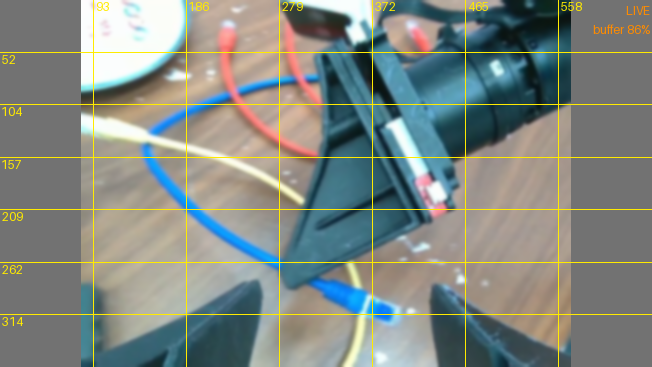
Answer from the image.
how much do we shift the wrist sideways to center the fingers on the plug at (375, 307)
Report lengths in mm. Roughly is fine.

14 mm right

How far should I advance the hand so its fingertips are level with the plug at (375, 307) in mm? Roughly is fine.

approx. 24 mm

